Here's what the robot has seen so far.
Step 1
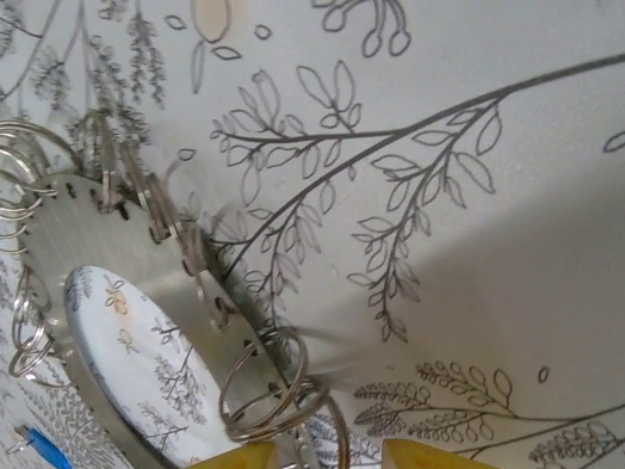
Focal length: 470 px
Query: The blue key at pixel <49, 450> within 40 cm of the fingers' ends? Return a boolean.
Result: True
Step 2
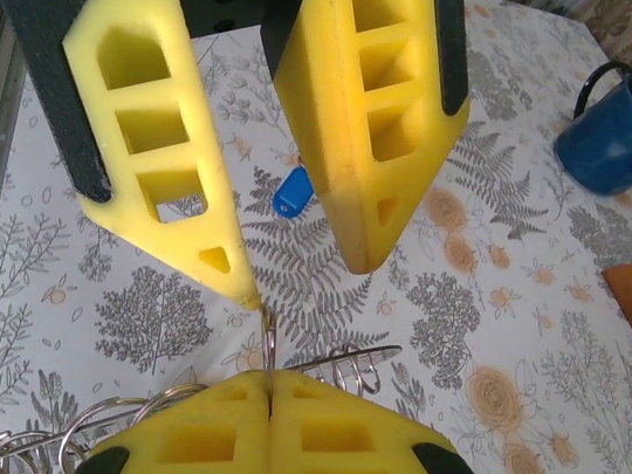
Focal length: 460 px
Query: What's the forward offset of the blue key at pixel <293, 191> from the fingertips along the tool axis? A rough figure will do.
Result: 23 cm
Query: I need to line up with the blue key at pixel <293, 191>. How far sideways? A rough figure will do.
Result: 2 cm right
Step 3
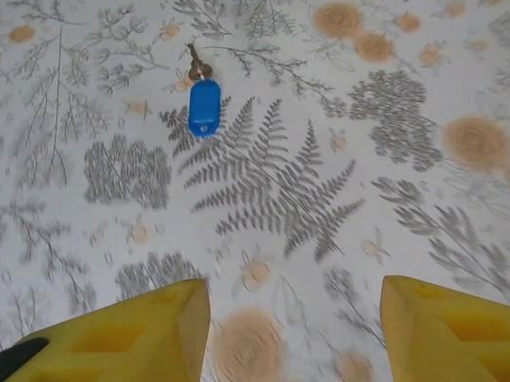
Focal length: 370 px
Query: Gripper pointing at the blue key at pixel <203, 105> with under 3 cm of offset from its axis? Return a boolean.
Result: False
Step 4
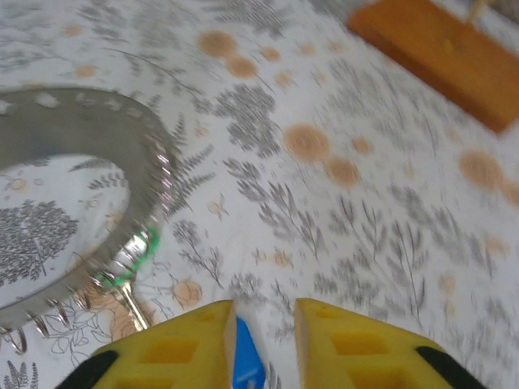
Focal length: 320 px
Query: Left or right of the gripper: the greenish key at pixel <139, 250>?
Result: Left
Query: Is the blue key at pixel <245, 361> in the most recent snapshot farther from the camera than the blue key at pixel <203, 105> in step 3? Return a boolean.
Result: False
